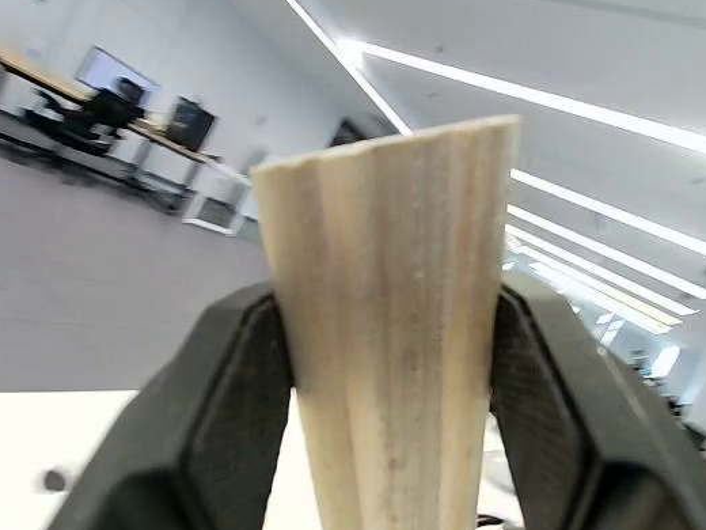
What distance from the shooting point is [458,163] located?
0.066 metres

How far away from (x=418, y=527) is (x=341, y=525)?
0.018 m

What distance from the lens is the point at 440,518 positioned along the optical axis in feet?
0.304

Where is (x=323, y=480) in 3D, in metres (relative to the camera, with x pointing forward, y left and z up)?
(0.095, 0.007, -0.050)

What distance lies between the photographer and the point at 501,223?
7.4cm

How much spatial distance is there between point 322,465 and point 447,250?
0.190ft

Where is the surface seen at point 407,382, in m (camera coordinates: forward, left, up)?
(0.079, -0.011, -0.023)

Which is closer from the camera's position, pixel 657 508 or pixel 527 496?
pixel 657 508

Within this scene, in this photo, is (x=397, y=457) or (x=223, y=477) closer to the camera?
(x=223, y=477)

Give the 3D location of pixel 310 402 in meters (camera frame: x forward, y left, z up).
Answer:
(0.088, 0.009, -0.029)

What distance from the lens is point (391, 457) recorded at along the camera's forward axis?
0.085 meters

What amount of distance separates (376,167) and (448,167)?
0.012 metres

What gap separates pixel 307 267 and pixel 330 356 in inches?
0.74

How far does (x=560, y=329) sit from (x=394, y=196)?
1.35 inches

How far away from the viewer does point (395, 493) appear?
0.089m

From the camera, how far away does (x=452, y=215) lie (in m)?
0.068

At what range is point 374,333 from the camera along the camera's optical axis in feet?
0.248

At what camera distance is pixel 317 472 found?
0.096 meters

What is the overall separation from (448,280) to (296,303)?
0.096 feet

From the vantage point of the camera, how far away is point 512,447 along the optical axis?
7.3 cm
